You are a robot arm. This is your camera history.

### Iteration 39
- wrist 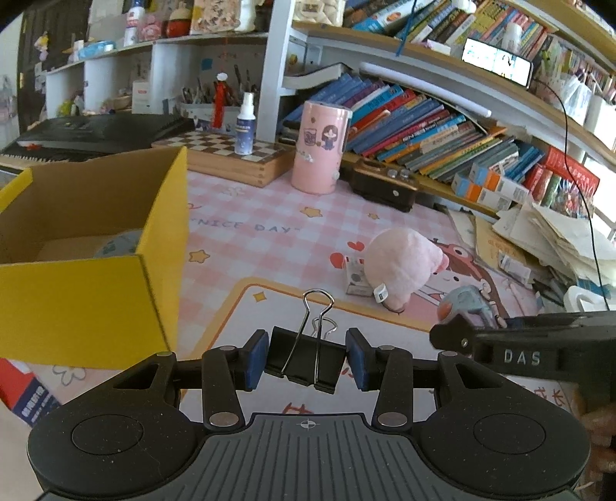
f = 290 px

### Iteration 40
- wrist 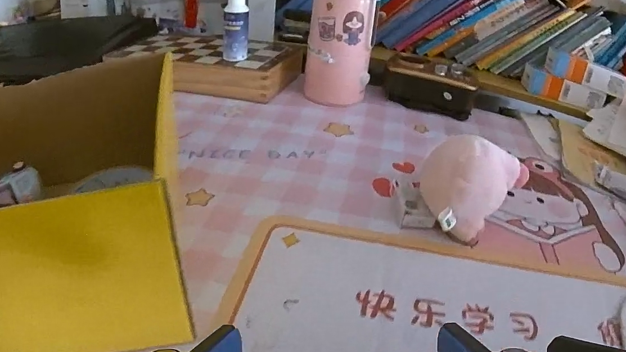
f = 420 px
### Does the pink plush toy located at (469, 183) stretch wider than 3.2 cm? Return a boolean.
true

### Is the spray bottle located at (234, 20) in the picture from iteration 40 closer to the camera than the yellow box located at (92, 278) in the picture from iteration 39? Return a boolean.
false

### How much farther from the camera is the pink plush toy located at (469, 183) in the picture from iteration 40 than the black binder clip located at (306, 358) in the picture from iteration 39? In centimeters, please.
17 cm

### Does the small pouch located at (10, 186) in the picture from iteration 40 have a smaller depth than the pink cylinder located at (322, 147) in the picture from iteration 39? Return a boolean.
true

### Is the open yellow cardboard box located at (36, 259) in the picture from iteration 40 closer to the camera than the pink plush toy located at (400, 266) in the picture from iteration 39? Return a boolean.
true

